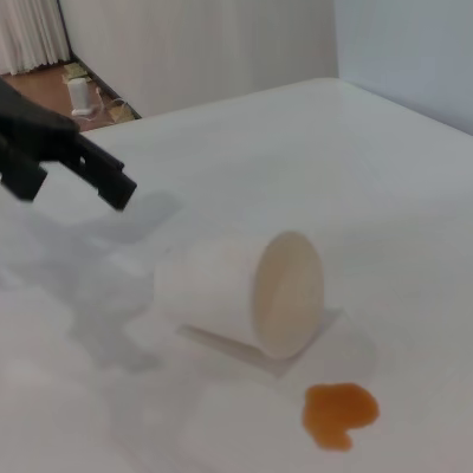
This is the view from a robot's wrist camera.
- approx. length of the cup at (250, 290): 10.3 cm
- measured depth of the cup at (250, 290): 39.5 cm
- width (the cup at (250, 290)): 5.9 cm
